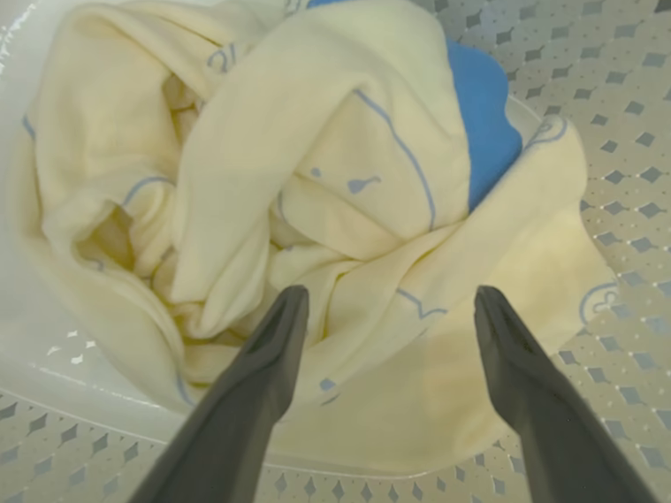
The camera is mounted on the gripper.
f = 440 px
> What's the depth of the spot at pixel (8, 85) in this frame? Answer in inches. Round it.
7
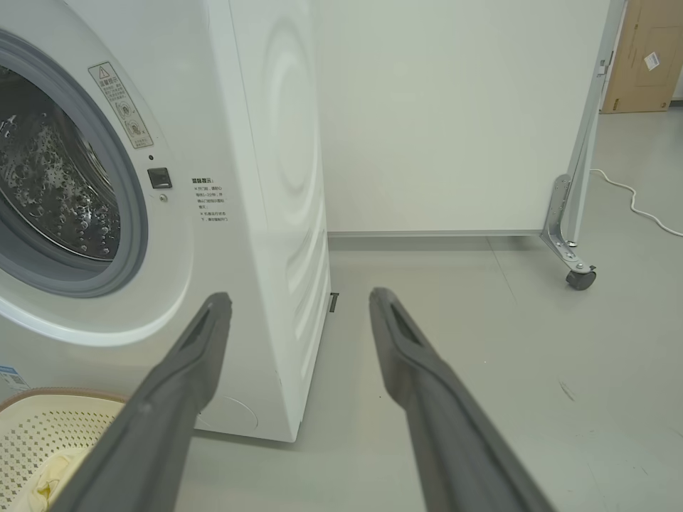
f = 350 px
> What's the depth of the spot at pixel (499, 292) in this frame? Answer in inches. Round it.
35
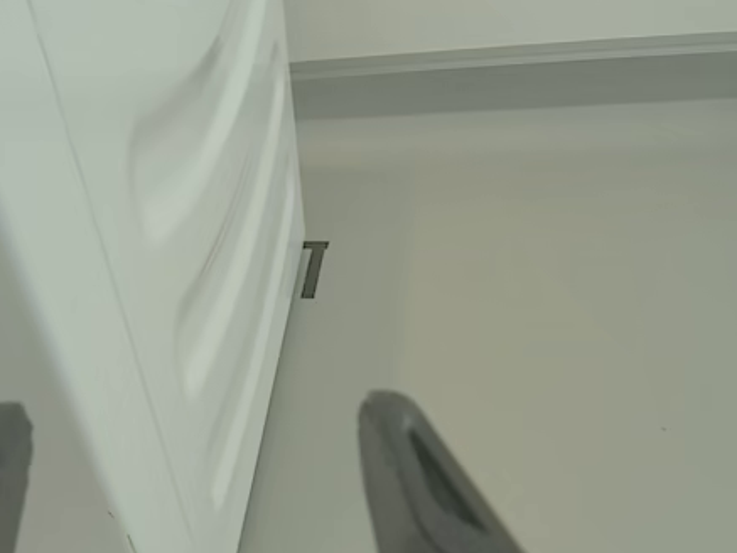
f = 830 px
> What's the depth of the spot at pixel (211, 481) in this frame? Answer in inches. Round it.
18
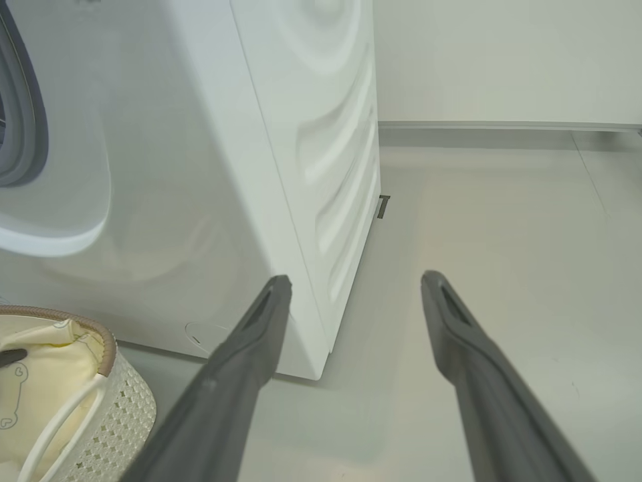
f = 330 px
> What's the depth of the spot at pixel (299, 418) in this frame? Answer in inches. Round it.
16
